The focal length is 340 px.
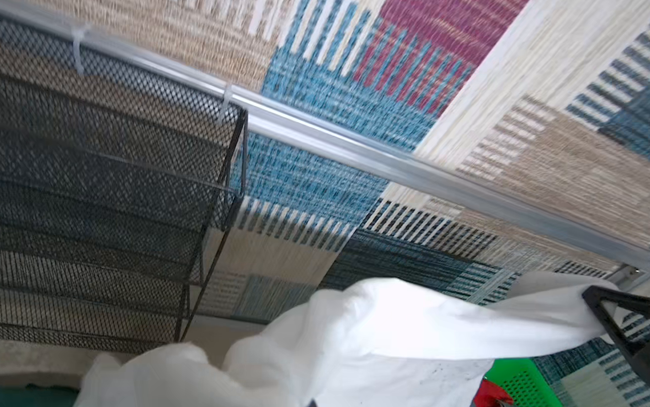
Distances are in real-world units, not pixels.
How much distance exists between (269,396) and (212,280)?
51.5 centimetres

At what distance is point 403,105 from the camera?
419mm

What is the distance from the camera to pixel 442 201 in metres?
0.54

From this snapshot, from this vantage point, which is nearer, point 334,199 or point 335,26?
point 335,26

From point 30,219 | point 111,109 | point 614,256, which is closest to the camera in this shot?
point 111,109

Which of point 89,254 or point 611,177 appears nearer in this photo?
point 89,254

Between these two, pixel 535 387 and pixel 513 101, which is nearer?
pixel 513 101

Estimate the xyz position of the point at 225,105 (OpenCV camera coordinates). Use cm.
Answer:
(-10.4, -9.3, 34.3)

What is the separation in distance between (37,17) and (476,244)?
25.61 inches

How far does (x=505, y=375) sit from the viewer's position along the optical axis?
0.78 meters

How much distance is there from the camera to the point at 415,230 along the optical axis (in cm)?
56.9

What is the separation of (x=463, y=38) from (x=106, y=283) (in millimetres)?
554

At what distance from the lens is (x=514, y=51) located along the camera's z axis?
15.76 inches

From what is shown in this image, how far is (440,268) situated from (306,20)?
47.3 centimetres

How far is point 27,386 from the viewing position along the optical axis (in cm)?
36.9

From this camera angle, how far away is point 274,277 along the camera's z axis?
1.898ft

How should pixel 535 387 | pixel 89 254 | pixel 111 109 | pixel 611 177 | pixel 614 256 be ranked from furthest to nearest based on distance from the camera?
pixel 535 387, pixel 614 256, pixel 611 177, pixel 89 254, pixel 111 109

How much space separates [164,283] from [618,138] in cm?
67.3

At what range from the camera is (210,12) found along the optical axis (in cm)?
31.9

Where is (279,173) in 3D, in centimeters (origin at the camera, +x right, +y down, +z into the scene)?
(-6.5, -3.8, 45.6)

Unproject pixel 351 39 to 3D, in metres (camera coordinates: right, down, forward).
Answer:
(0.025, -0.157, 0.360)

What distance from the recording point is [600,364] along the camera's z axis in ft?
2.40

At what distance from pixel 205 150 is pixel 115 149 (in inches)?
3.98
